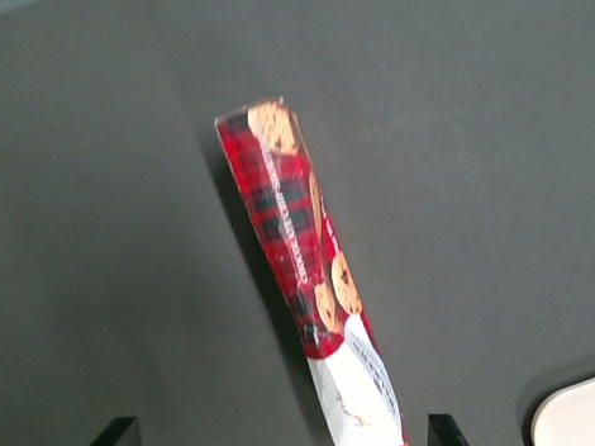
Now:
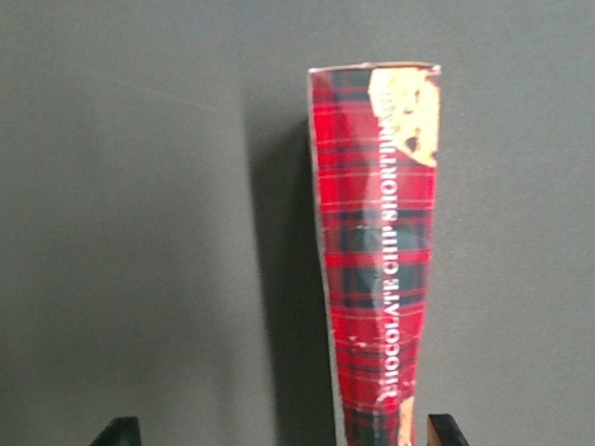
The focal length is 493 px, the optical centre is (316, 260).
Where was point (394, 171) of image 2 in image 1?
[271, 163]
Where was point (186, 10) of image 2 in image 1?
[148, 97]
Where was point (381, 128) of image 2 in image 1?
[259, 142]
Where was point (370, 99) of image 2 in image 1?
[249, 127]
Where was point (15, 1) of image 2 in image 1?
[49, 125]
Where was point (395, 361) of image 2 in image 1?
[303, 264]
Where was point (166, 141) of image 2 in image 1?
[159, 180]
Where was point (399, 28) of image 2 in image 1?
[281, 65]
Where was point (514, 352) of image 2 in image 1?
[423, 252]
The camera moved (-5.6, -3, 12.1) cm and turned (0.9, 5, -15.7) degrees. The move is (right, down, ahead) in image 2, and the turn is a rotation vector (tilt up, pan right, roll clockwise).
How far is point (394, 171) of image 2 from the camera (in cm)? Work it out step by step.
Same point in image 1: (271, 163)
Lens distortion: small
With the camera's turn undone = (271, 163) rotated by (-0.9, -5, 15.7) degrees = (255, 156)
Disparity in x = 255 − 394 = -139 px
Pixels from centre = 255 − 316 = -61 px
Depth = (focal length × move right − pixels from centre × move ahead) ÷ disparity = (493 × (-5.6) − (-61) × 12.1) ÷ (-139) = (-2760.8 − (-738.1)) ÷ (-139) = -2022.7 ÷ (-139) = 14.6 cm
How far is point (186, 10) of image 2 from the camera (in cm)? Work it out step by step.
Same point in image 1: (148, 97)
Lens distortion: small
With the camera's turn undone = (148, 97) rotated by (-0.9, -5, 15.7) degrees = (151, 55)
Disparity in y = 55 − 10 = 45 px
Pixels from centre = 55 − 260 = -205 px
Depth = (focal length × move down − pixels from centre × move ahead) ÷ disparity = (493 × (-3) − (-205) × 12.1) ÷ 45 = (-1479 − (-2480.5)) ÷ 45 = 1001.5 ÷ 45 = 22.3 cm
